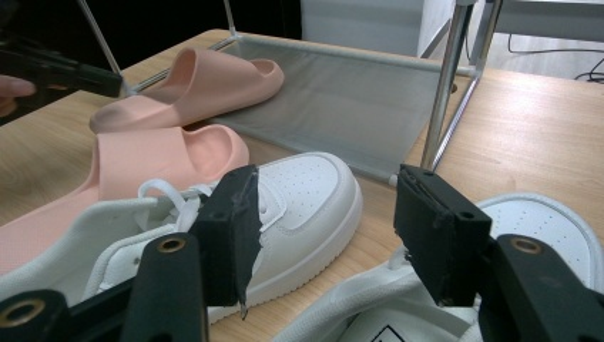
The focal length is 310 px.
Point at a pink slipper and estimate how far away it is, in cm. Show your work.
Pixel: (217, 83)
Edge pixels: (94, 114), (270, 61)
Size in the image = sqrt((270 - 94)**2 + (114 - 61)**2) = 184 px
Actual size ~ 23.8 cm
Depth = focal length * actual size / size in the image = 310 * 23.8 / 184 = 40.1 cm
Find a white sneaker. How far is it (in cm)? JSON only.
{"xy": [309, 190], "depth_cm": 23.0}
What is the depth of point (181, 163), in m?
0.28
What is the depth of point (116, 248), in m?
0.15
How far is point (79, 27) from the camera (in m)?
1.03
